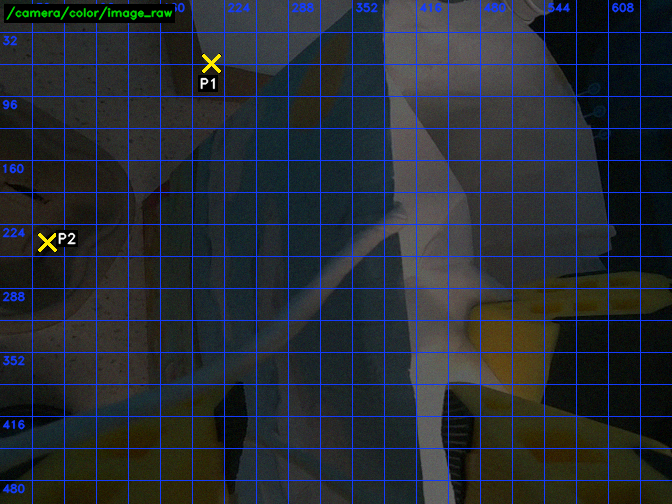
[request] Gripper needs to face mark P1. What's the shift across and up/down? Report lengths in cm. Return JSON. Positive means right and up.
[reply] {"right_cm": -9.8, "up_cm": 6.0}
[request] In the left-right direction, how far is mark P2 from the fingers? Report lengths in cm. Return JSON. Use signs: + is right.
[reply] {"right_cm": -16.7}
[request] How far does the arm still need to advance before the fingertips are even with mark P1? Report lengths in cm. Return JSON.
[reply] {"result_cm": 26.0}
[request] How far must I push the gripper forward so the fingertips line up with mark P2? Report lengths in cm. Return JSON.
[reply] {"result_cm": 13.6}
